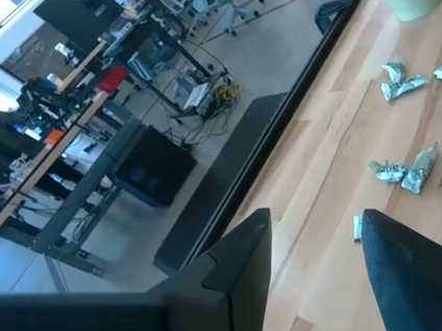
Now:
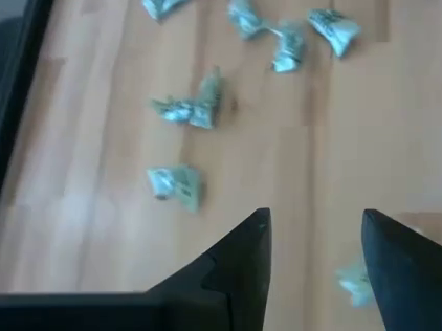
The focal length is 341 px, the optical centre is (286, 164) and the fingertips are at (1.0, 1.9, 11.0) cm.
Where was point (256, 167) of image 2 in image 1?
out of view
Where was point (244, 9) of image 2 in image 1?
out of view
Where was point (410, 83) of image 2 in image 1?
out of view
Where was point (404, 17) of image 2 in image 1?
out of view
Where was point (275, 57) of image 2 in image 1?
out of view
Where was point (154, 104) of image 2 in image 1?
[372, 164]
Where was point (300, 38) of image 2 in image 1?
out of view
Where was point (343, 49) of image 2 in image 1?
out of view
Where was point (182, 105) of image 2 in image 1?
[398, 168]
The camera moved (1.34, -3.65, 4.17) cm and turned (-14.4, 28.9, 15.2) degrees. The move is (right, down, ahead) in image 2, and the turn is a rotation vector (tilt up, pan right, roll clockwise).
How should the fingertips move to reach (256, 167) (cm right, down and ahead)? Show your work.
Same point in image 1: out of view, so can't triangulate
Estimated depth ≈ 26.5 cm
Right of the camera = (x − centre x) × depth / focal length = (256 − 286) × 26.5 / 341 = -2.3 cm
Down from the camera = (y − centre y) × depth / focal length = (167 − 164) × 26.5 / 341 = 0.2 cm
Offset = (right, down, depth) − fingertips = (-2.3, 0.2, 26.5) − (1.0, 1.9, 11.0) = (-3.3, -1.7, 15.5) cm
Between the fingers? no
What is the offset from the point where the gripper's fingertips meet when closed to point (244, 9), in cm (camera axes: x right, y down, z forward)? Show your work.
Same point in image 1: out of view, so can't triangulate
Estimated depth ≈ 29.4 cm
Right of the camera = (x − centre x) × depth / focal length = (244 − 286) × 29.4 / 341 = -3.6 cm
Down from the camera = (y − centre y) × depth / focal length = (9 − 164) × 29.4 / 341 = -13.4 cm
Offset = (right, down, depth) − fingertips = (-3.6, -13.4, 29.4) − (1.0, 1.9, 11.0) = (-4.6, -15.3, 18.4) cm
Between the fingers? no
